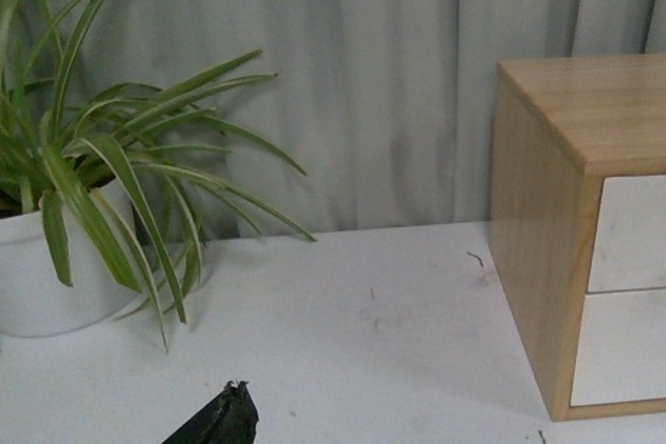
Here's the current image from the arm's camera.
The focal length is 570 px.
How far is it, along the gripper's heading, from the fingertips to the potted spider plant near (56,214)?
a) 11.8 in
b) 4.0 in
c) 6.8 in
a)
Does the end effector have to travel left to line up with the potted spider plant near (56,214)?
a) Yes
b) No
a)
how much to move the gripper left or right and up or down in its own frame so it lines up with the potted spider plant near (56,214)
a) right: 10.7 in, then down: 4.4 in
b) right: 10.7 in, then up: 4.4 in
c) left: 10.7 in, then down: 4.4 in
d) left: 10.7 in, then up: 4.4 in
c)
